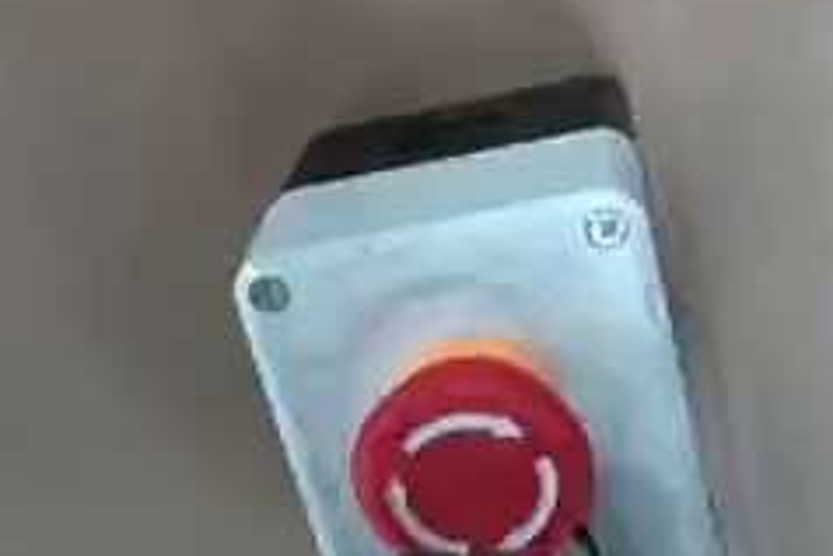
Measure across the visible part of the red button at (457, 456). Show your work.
Actual span ~ 3.7 cm
Edge pixels: (355, 456), (589, 456)
Span in the image = 589 - 355 = 234 px
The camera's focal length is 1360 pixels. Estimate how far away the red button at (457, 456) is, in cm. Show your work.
Distance from the camera = focal length * actual span / span in the image = 1360 * 3.7 / 234 = 21.5 cm
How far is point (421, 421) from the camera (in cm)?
21.2
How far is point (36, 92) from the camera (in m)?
0.28
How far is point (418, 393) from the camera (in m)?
0.21
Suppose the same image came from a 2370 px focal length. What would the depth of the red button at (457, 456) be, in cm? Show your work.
Distance from the camera = focal length * actual span / span in the image = 2370 * 3.7 / 234 = 37.5 cm
